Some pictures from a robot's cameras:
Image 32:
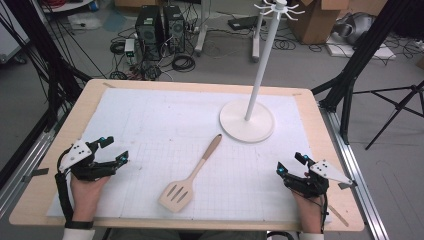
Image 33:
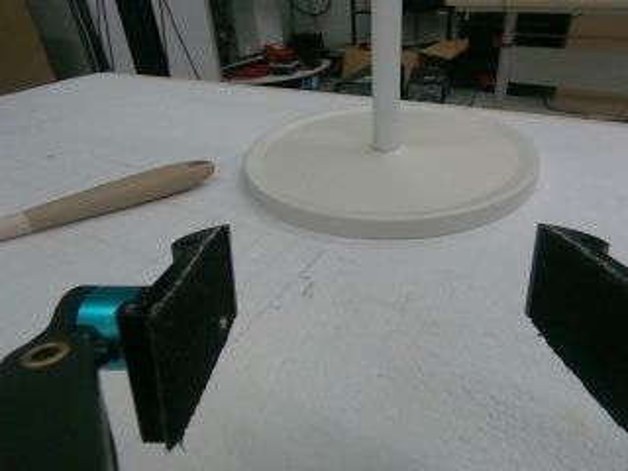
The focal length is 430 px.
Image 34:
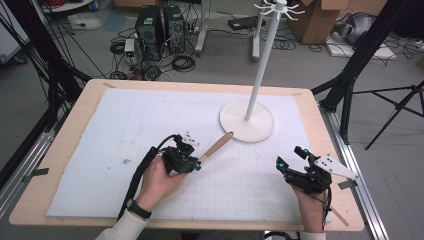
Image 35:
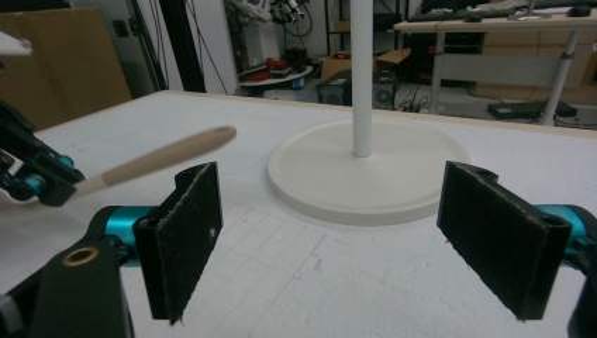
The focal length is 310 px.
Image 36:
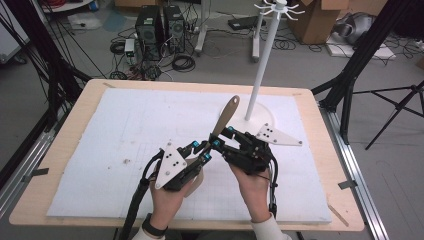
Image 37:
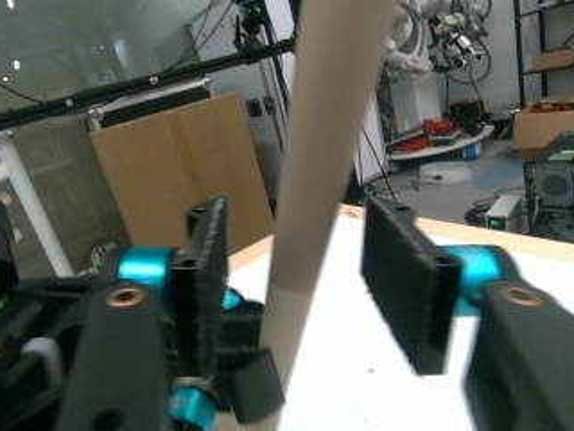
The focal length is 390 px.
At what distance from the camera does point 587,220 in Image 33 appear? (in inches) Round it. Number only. 9
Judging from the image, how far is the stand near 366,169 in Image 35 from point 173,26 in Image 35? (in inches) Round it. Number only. 56
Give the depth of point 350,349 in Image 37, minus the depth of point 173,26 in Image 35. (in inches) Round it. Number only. -40
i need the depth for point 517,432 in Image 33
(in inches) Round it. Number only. 5
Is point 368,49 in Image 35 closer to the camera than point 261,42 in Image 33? Yes.
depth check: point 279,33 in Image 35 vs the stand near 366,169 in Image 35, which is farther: point 279,33 in Image 35
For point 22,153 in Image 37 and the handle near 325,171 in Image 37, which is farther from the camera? point 22,153 in Image 37
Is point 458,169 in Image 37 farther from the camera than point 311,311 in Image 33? Yes.
